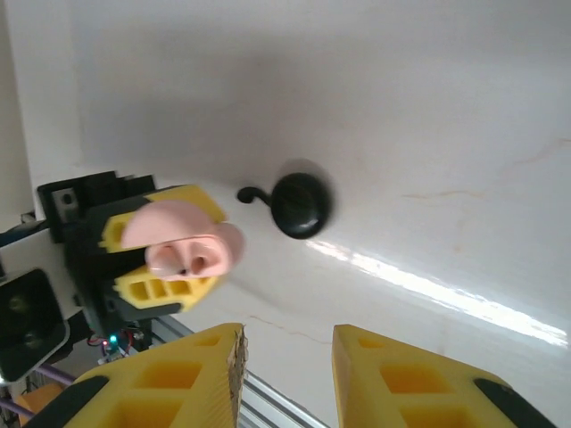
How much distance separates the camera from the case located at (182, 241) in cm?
Roughly 15.8cm.
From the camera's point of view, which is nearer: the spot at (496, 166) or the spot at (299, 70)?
The closer one is the spot at (496, 166).
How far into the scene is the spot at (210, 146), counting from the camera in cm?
Estimated at 31.7cm.
